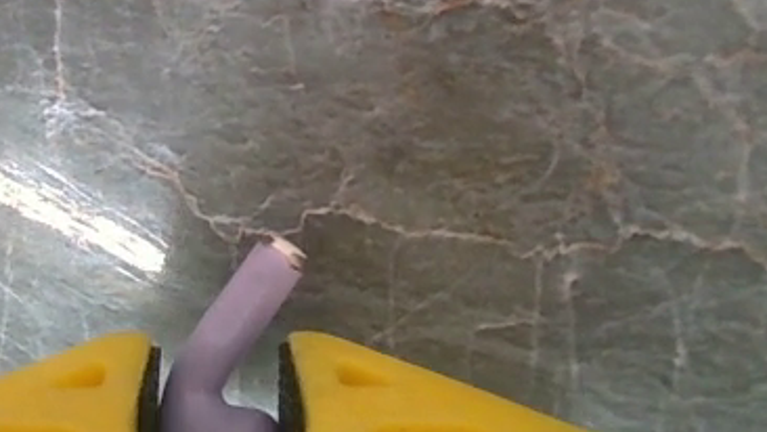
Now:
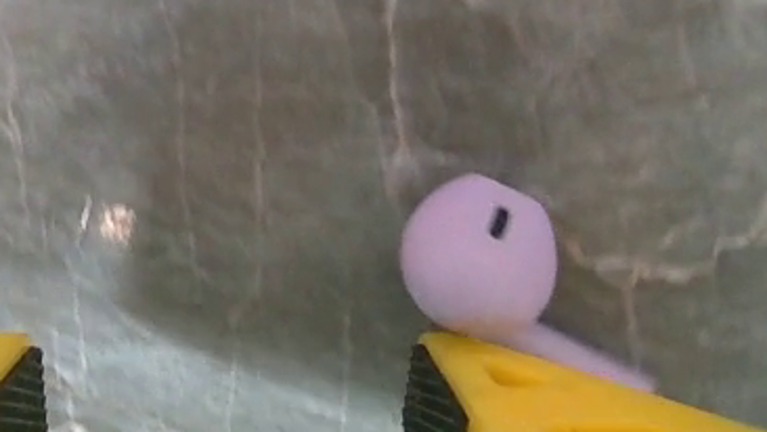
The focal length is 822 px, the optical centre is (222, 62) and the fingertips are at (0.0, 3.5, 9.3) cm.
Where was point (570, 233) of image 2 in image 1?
[191, 189]
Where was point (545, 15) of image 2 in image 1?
out of view
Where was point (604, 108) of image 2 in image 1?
[223, 82]
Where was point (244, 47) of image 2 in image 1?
out of view
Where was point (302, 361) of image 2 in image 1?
out of view
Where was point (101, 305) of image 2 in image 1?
out of view
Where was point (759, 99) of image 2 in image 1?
[342, 88]
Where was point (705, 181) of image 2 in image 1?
[297, 155]
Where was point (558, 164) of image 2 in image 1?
[185, 128]
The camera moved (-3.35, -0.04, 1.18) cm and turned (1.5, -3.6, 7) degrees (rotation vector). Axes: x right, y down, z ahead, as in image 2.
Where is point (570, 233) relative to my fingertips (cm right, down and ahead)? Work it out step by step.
In image 1: (191, 189)
Lens distortion: small
Corrected for the turn = (191, 189) rotated by (-1.5, 3.6, -7) degrees = (260, 211)
Shift in x = 260 - 570 = -310 px
Pixels from centre = 260 - 222 = 38 px
Depth = (focal length * move right - pixels from centre * move ahead) / shift = (822 * (-3.35) - 38 * 1.18) / (-310) = (-2753.7 - 44.84) / (-310) = -2798.54 / (-310) = 9.0 cm
Right of the camera = (x - centre x) * depth / focal length = (570 - 222) * 9.0 / 822 = 3.8 cm
Down from the camera = (y - centre y) * depth / focal length = (233 - 62) * 9.0 / 822 = 1.9 cm
From the fingertips = (right, down, depth) - fingertips = (3.8, 1.9, 9.0) - (0.0, 3.5, 9.3) = (3.8, -1.6, -0.3) cm
Between the fingers? maybe
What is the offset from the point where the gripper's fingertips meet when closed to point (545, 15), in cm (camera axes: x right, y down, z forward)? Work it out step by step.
In image 1: out of view, so can't triangulate
Estimated depth: about 8.6 cm
Right of the camera = (x - centre x) * depth / focal length = (545 - 222) * 8.6 / 822 = 3.4 cm
Down from the camera = (y - centre y) * depth / focal length = (15 - 62) * 8.6 / 822 = -0.5 cm
From the fingertips = (right, down, depth) - fingertips = (3.4, -0.5, 8.6) - (0.0, 3.5, 9.3) = (3.4, -4.0, -0.7) cm
Between the fingers? no
